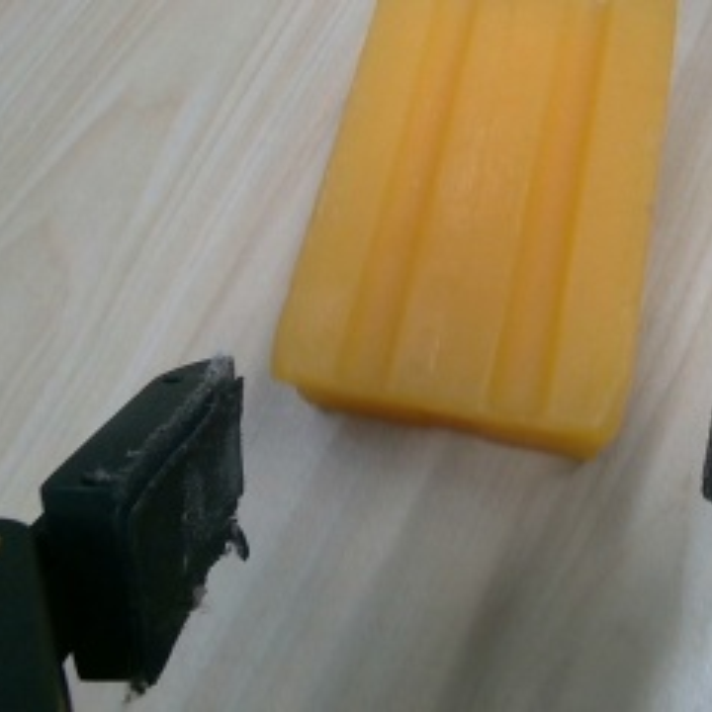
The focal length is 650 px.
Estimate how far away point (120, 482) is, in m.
0.064
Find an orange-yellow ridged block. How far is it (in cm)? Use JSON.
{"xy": [464, 307], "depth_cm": 12.7}
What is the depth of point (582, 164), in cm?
13.3
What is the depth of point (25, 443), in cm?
16.6
